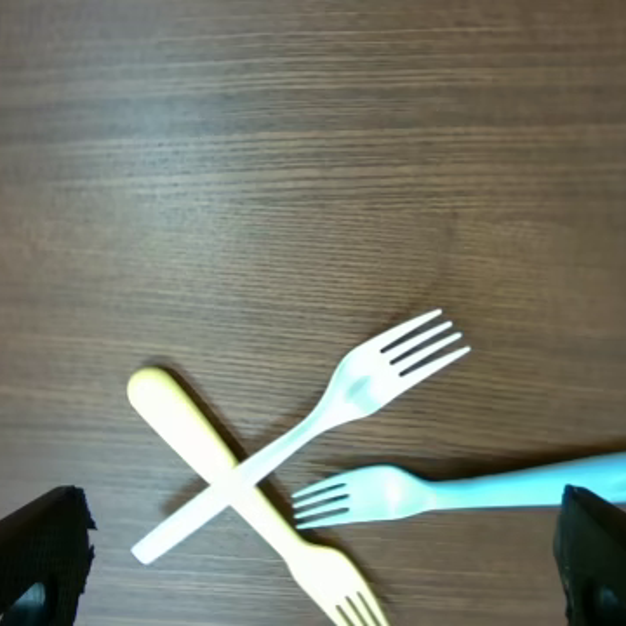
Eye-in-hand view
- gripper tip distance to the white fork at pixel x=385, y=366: 14 centimeters.
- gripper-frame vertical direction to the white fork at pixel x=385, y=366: Down.
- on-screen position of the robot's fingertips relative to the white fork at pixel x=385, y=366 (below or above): Below.
